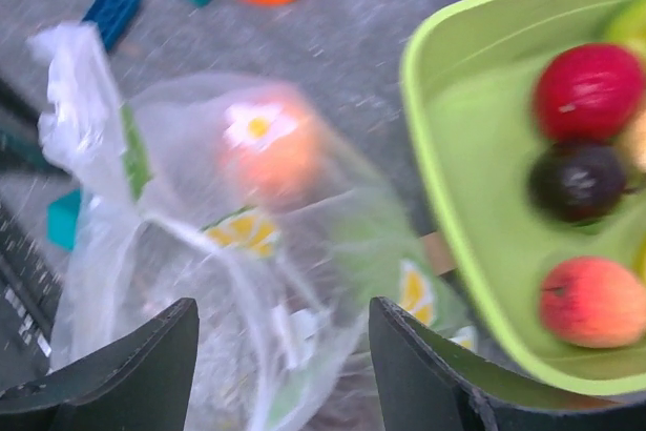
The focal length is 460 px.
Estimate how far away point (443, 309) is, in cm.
26.0
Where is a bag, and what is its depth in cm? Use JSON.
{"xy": [242, 218], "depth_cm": 25.7}
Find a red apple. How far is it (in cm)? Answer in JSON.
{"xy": [591, 88], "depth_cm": 31.2}
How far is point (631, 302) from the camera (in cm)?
28.5
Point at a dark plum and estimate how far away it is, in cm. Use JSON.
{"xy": [579, 176], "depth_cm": 30.7}
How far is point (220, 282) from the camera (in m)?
0.356
